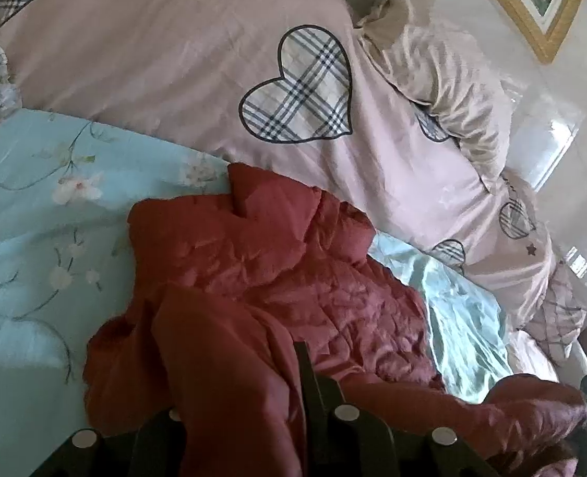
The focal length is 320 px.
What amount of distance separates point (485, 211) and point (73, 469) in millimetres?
961

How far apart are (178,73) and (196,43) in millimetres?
52

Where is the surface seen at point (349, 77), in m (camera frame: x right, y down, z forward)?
(0.094, -0.259, 0.469)

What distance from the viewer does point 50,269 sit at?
0.865 ft

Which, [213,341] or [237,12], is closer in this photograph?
[213,341]

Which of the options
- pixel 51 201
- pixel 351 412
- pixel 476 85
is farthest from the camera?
pixel 476 85

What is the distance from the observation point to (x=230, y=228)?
1.098ft

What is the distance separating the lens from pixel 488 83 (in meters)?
0.563

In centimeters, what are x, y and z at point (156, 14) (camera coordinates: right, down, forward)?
(-17.8, -32.0, 34.0)

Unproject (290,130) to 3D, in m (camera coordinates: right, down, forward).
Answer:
(-0.002, -0.175, 0.503)

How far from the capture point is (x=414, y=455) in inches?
2.61

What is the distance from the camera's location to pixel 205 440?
0.228 ft

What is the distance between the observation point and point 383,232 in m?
0.689

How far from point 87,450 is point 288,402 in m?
0.058

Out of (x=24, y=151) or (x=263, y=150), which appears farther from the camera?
(x=263, y=150)

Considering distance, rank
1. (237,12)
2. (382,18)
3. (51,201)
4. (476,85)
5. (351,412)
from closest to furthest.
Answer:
(351,412) → (51,201) → (237,12) → (382,18) → (476,85)

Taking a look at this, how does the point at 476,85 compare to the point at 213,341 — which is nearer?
the point at 213,341

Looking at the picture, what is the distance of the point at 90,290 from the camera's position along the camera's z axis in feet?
0.915

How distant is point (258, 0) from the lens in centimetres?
36.9

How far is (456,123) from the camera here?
2.013 ft

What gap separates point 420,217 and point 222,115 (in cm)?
48.1

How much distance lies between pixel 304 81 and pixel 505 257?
30.56 inches

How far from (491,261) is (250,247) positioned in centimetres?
80.8
